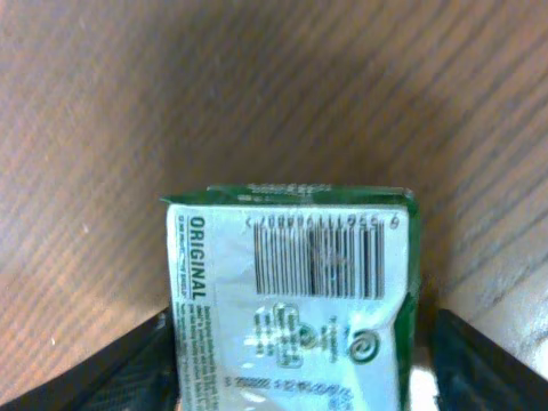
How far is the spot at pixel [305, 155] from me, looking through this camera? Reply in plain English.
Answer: About 96 mm from the camera.
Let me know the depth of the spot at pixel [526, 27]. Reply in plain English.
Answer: About 75 mm from the camera.
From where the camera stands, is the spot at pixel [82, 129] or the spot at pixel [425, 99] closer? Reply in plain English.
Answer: The spot at pixel [425, 99], by the look of it.
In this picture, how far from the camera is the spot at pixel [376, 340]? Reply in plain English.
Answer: The depth is 70 mm.
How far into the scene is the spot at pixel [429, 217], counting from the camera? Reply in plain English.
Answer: That's 89 mm.
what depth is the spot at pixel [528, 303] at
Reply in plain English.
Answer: About 85 mm from the camera.
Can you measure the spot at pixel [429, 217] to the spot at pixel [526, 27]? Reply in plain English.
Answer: Around 47 mm.
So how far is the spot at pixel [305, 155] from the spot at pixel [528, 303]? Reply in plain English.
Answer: About 66 mm.
